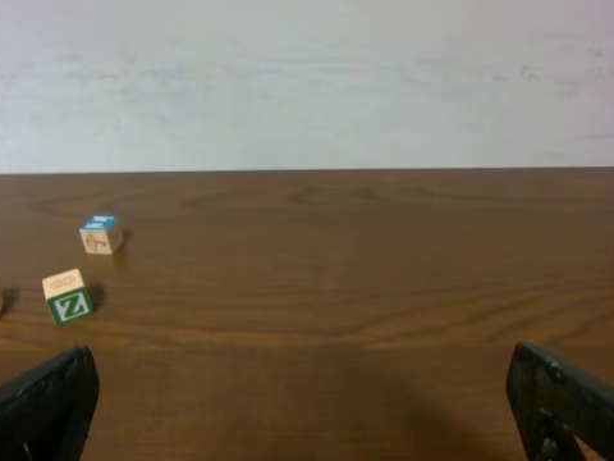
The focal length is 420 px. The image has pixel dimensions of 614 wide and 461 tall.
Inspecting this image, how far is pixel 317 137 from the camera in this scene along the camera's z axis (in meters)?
0.587

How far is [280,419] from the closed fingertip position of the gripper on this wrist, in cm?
19.7

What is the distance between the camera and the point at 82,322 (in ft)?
1.134

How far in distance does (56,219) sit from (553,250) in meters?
0.566

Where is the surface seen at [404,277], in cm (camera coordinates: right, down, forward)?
(9.3, 4.4, 39.8)

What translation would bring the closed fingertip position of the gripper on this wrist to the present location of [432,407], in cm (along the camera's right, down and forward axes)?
(8.6, 8.3, 18.2)

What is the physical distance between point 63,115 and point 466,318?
564mm

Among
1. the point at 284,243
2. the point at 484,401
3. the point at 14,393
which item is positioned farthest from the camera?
the point at 284,243

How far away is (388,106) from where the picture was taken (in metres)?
0.568

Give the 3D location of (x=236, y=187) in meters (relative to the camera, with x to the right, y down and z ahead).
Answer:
(-0.098, -0.059, 0.568)

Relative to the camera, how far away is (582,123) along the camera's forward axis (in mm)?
588

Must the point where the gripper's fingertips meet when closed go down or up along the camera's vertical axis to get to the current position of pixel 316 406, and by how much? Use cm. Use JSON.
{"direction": "down", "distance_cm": 8.4}

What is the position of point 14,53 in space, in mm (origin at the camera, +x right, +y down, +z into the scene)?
(-376, -228, 516)

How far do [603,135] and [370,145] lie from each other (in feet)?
1.088

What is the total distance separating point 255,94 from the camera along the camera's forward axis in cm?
55.3

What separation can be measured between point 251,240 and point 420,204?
21.8cm

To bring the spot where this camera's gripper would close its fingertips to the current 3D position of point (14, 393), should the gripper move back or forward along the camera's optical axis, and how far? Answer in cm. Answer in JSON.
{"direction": "back", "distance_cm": 2.7}

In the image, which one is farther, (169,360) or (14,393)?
(169,360)

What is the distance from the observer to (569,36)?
0.530 m

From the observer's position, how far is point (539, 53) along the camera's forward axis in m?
0.539

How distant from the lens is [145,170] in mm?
608

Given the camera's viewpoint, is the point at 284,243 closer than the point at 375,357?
No

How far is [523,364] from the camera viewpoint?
0.091 m

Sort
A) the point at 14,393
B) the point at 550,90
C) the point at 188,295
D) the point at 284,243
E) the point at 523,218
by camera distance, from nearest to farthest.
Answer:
the point at 14,393 → the point at 188,295 → the point at 284,243 → the point at 523,218 → the point at 550,90

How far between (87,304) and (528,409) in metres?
0.352

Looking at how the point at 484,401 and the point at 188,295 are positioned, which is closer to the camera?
the point at 484,401

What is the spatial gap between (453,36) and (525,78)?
0.385 feet
